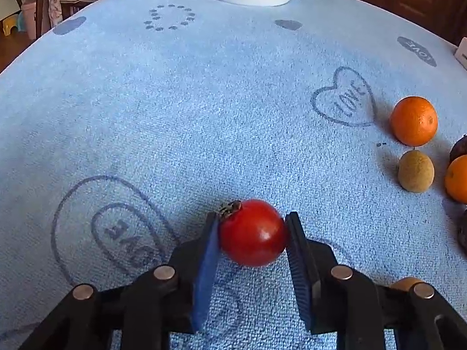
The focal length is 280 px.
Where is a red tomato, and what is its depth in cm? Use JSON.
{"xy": [251, 231], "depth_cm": 10.5}
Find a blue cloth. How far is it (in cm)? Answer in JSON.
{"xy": [167, 102], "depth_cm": 17.3}
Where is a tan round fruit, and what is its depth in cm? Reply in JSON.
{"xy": [415, 172], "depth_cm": 15.0}
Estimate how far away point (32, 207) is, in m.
0.103
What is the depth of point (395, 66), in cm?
27.8
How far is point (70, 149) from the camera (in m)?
0.133
